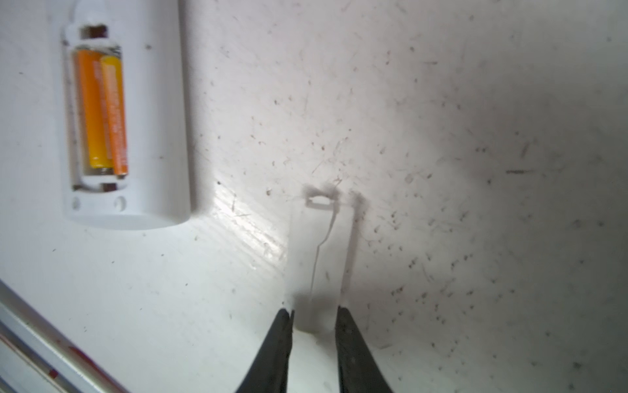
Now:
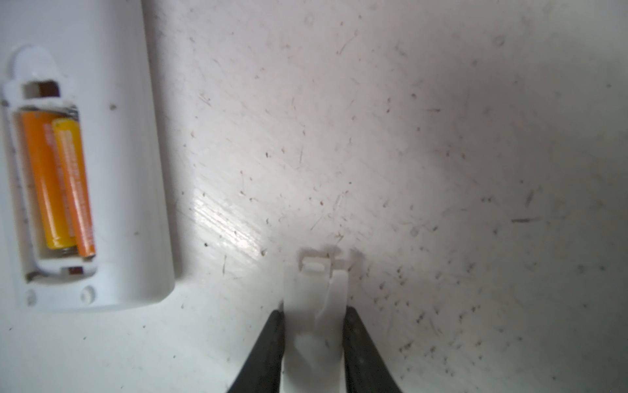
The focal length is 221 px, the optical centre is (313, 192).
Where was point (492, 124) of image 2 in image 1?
[487, 77]
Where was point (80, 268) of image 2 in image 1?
[115, 184]
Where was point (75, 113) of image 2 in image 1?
[118, 53]
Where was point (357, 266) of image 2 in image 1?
[354, 209]
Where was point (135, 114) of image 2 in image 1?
[166, 57]
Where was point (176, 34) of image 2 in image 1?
out of view
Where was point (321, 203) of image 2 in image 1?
[322, 148]
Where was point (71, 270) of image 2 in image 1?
[108, 185]
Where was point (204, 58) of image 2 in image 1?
[225, 15]
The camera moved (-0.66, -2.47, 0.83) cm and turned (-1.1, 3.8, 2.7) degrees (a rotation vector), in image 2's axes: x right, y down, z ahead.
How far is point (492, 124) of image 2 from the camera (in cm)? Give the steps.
Same point in image 1: (487, 77)
Lens distortion: small, but non-square pixels can throw off triangulation
Depth ≈ 8.7 cm
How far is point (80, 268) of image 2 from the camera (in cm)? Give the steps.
Same point in image 1: (115, 184)
Lens distortion: small
With the camera's turn undone = (115, 184) rotated by (1.1, -3.8, -2.7) degrees = (86, 189)
Shift in y = 189 - 268 = -79 px
Pixels from centre = 189 - 192 = -3 px
Depth = (focal length × move down - pixels from centre × move ahead) / shift = (221 × (-2.47) - (-3) × 0.83) / (-79) = (-545.87 - (-2.49)) / (-79) = -543.38 / (-79) = 6.9 cm
